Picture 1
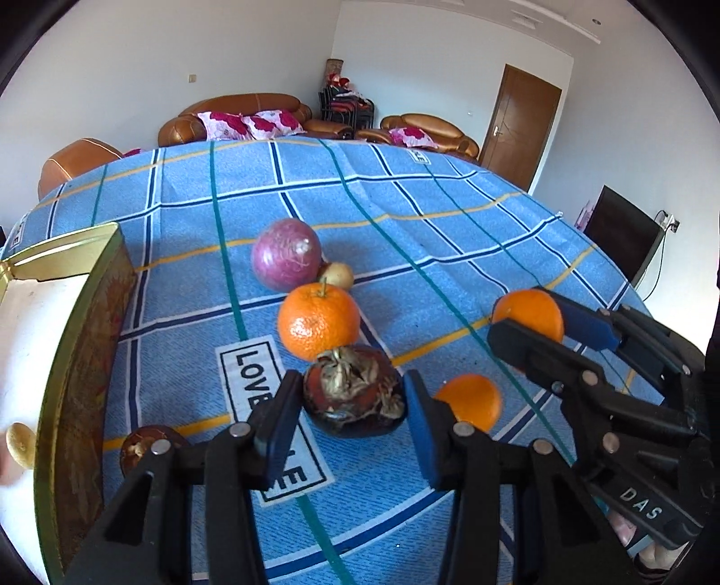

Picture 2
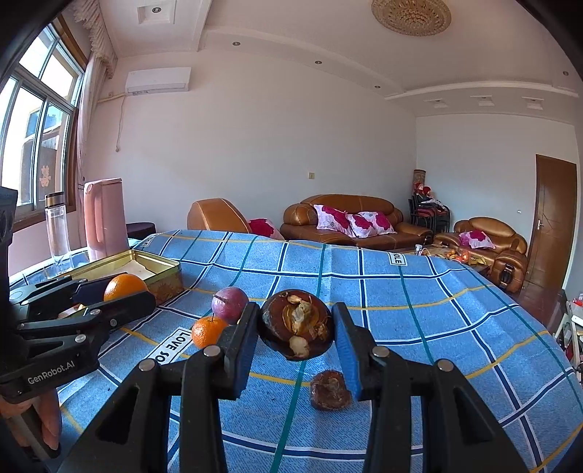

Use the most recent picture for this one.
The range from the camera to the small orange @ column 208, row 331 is 8.7 in.
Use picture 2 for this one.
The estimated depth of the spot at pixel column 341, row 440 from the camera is 5.0 in.
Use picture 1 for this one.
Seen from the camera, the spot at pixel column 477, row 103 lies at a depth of 108.3 in.
